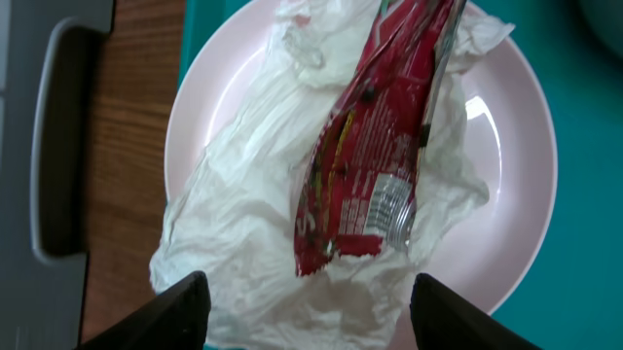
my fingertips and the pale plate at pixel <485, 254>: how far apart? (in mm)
~97 mm.
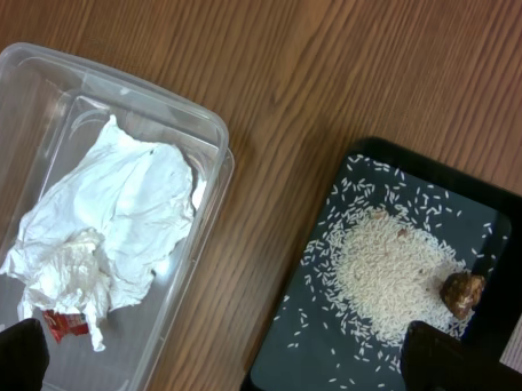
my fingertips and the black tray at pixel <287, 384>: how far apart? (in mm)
~311 mm.
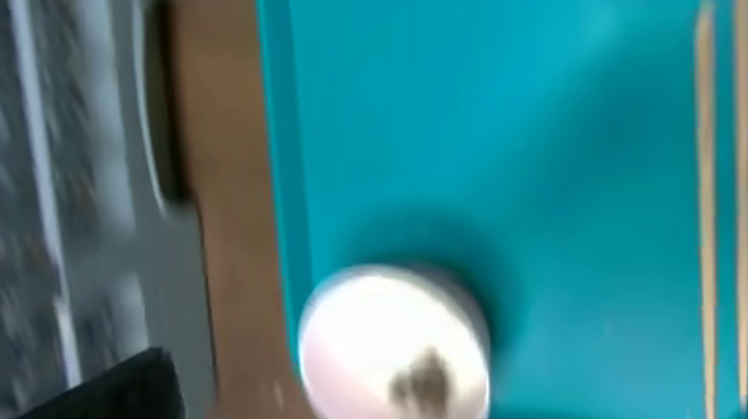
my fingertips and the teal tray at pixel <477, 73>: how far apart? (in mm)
~267 mm.
